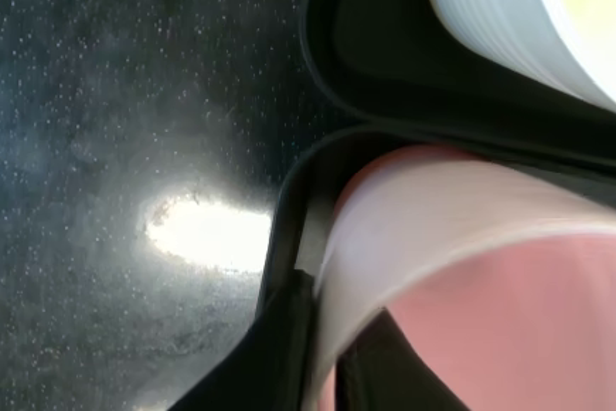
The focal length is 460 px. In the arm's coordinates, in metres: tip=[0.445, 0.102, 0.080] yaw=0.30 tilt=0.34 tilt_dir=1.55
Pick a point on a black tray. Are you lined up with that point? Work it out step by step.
Black tray: pixel (394, 71)
Where the gripper would land: (294, 245)
Error right in the image: about 0.032 m
Error up in the image: about 0.055 m
Image right, in the arm's axes = (cos(yaw), sin(yaw)) = (cos(0.30), sin(0.30)) = (0.955, 0.296)
Image up, in the arm's axes = (-sin(yaw), cos(yaw)) = (-0.296, 0.955)
Move = error right * image right + error up * image up = 0.032 * (0.955, 0.296) + 0.055 * (-0.296, 0.955) = (0.014, 0.062) m
New position = tip + move = (0.445, 0.102) + (0.014, 0.062) = (0.459, 0.164) m
Length of the move = sqrt(0.014^2 + 0.062^2) = 0.064 m
Lined up (within 0.02 m)? 0.064 >= 0.02, so no
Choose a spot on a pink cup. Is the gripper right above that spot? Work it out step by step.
Pink cup: pixel (568, 309)
Where the gripper would land: (294, 245)
Error right in the image: about 0.072 m
Error up in the image: about -0.008 m
Image right, in the arm's axes = (cos(yaw), sin(yaw)) = (cos(0.30), sin(0.30)) = (0.955, 0.296)
Image up, in the arm's axes = (-sin(yaw), cos(yaw)) = (-0.296, 0.955)
Move = error right * image right + error up * image up = 0.072 * (0.955, 0.296) + (-0.008) * (-0.296, 0.955) = (0.071, 0.014) m
New position = tip + move = (0.445, 0.102) + (0.071, 0.014) = (0.516, 0.116) m
Length of the move = sqrt(0.071^2 + 0.014^2) = 0.072 m
Lined up (within 0.02 m)? 0.072 >= 0.02, so no
